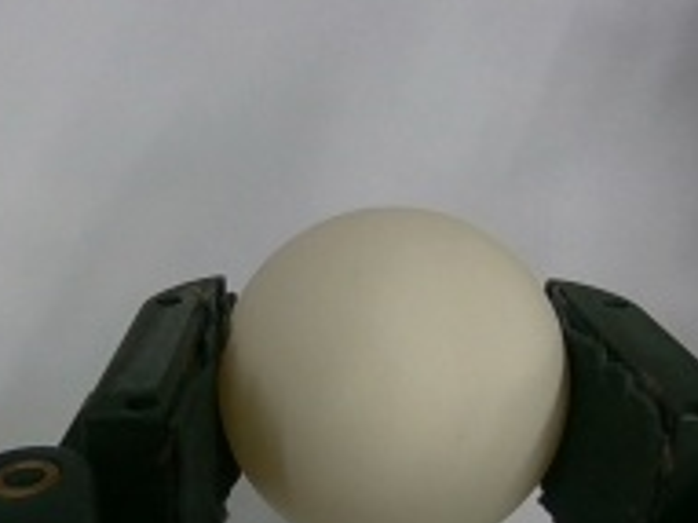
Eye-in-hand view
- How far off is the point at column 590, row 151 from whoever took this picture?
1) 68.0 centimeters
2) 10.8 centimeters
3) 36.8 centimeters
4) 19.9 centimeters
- 4
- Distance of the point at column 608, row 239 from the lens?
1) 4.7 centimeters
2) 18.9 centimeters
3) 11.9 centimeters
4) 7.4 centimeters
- 2
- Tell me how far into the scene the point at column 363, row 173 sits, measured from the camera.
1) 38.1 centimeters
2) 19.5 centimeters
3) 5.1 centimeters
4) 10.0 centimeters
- 2
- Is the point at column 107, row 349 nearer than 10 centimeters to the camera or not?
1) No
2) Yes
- 1
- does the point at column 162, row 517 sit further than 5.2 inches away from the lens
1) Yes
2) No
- 2
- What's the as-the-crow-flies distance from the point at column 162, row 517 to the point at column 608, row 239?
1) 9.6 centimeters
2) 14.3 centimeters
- 2
